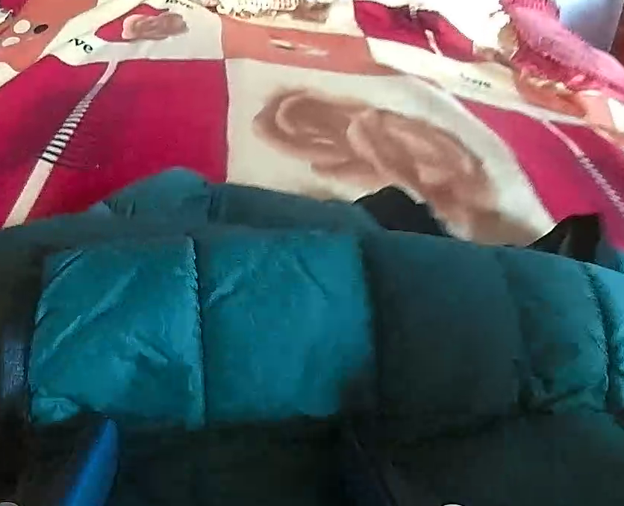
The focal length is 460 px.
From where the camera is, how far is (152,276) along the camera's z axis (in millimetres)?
110

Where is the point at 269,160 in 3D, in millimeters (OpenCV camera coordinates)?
(-28, -66, 323)

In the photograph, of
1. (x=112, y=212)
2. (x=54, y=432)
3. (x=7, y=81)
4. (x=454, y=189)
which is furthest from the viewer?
(x=7, y=81)

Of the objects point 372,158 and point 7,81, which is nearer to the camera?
point 372,158

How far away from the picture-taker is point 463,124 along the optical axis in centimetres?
42.5

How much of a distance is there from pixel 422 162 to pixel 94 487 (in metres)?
0.331

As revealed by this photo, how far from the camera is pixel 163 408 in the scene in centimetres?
9.8

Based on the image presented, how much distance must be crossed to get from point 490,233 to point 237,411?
9.68 inches

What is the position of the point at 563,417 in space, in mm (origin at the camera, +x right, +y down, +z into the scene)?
(84, 48, 126)

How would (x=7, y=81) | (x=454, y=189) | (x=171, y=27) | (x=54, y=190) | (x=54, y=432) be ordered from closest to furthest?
(x=54, y=432)
(x=54, y=190)
(x=454, y=189)
(x=7, y=81)
(x=171, y=27)

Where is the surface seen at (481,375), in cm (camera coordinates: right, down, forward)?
(5.0, 3.4, 12.4)

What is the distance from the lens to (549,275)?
152mm

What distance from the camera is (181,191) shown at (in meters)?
0.205

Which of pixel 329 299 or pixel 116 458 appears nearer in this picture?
pixel 116 458

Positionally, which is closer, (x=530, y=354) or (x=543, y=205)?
(x=530, y=354)

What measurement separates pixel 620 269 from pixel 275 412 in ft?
0.810

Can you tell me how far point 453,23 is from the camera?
2.714 feet

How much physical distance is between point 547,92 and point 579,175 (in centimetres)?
39.8

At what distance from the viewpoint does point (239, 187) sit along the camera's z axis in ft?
0.744

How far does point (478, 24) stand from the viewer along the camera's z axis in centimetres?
86.2

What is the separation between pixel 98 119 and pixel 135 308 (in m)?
0.298

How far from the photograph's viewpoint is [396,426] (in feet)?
0.373

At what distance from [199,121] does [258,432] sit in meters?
0.305
